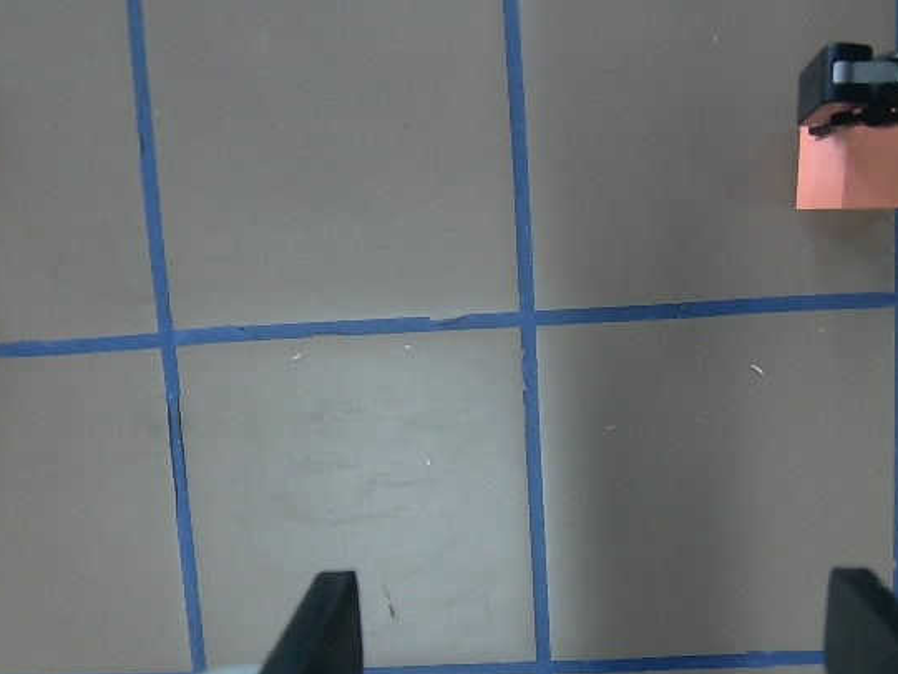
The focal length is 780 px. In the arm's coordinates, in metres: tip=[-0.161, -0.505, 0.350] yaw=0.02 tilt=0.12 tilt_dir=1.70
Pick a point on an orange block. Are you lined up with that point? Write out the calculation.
Orange block: at (860, 166)
Where the gripper would land: (574, 405)
Gap right in the picture ≈ 0.159 m
Gap up in the picture ≈ 0.137 m
Picture right, in the arm's axes = (cos(yaw), sin(yaw)) = (cos(0.02), sin(0.02)) = (1.000, 0.020)
Picture up, in the arm's axes = (-sin(yaw), cos(yaw)) = (-0.020, 1.000)
Move = gap right × picture right + gap up × picture up = 0.159 × (1.000, 0.020) + 0.137 × (-0.020, 1.000) = (0.156, 0.140) m
Goal = tip + move = (-0.161, -0.505) + (0.156, 0.140) = (-0.005, -0.365) m
Distance to move = √(0.156² + 0.140²) = 0.210 m
Lined up (within 0.02 m)? 0.210 ≥ 0.02, so no
